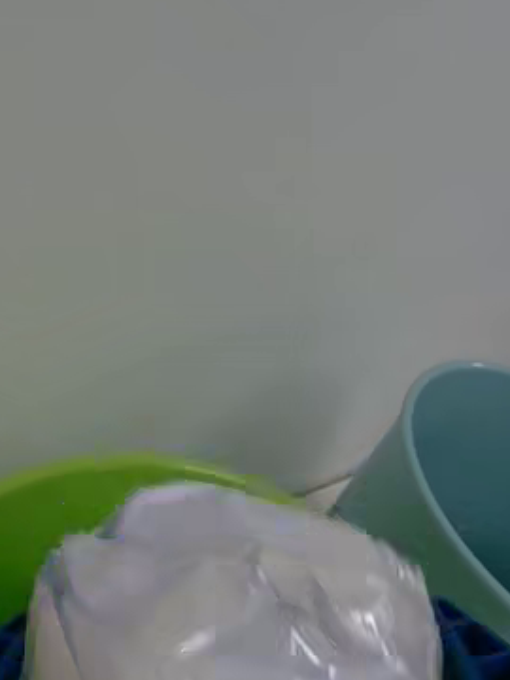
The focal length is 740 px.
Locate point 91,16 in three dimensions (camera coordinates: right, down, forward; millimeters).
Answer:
(-45, -88, 211)

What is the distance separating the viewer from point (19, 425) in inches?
12.15

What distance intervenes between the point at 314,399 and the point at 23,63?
29.7 cm

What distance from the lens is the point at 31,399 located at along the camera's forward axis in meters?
0.302

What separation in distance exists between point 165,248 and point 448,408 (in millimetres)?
162

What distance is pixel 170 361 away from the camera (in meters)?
0.344

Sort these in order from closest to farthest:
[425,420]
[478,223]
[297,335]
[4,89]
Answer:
[4,89], [425,420], [297,335], [478,223]

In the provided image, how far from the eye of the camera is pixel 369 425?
549mm

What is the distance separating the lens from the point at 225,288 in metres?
0.332

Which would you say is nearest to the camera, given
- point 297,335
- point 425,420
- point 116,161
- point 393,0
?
point 116,161

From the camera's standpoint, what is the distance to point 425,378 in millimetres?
320

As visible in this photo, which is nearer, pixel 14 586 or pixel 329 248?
pixel 14 586

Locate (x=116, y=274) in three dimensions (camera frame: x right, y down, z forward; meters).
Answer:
(-0.052, -0.024, 0.284)

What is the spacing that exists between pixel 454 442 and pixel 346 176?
0.148 metres

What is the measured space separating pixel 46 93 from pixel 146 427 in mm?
190

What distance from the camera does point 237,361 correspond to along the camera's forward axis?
0.379 m

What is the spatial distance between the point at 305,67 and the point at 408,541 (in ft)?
0.572

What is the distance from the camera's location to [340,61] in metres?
0.281

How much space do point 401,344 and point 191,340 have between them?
19.1 cm

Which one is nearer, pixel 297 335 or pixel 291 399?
pixel 297 335

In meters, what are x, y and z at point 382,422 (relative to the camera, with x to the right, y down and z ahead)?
(0.097, 0.063, 0.561)

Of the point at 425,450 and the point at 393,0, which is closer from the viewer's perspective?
the point at 393,0

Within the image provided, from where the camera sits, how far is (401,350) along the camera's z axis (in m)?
0.495
